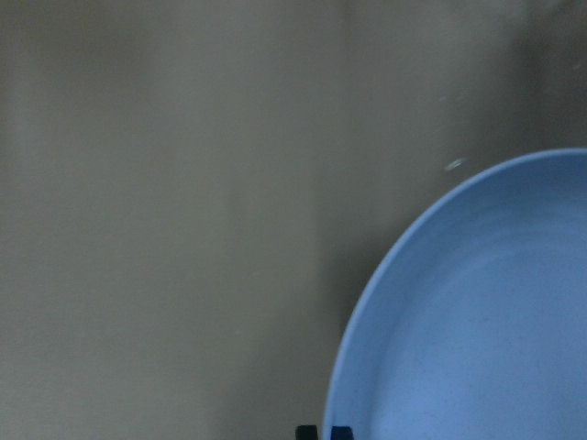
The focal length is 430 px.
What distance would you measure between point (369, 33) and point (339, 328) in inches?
5.16

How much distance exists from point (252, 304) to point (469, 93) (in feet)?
0.445

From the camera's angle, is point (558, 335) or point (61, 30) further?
point (558, 335)

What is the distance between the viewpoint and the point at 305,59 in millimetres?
187

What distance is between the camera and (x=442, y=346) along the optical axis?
0.622ft

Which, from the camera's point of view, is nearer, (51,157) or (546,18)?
(51,157)

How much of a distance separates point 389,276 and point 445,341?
0.141 ft

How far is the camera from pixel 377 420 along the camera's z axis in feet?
0.586

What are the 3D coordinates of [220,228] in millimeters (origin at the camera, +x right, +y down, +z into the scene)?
(-31, 3, 181)

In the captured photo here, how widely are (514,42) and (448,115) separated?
4.8 cm

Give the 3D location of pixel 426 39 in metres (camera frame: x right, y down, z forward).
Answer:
(0.060, -0.082, 0.192)

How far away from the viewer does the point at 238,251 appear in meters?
0.181

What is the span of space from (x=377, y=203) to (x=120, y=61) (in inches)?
4.92

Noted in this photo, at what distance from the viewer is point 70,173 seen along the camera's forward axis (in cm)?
17.6

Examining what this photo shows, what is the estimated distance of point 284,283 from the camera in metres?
0.183

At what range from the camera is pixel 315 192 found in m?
0.186

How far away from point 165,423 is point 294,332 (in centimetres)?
6.5

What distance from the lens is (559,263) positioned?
20.0cm

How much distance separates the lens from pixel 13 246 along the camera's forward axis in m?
0.173

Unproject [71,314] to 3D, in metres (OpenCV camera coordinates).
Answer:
(-0.091, 0.038, 0.174)
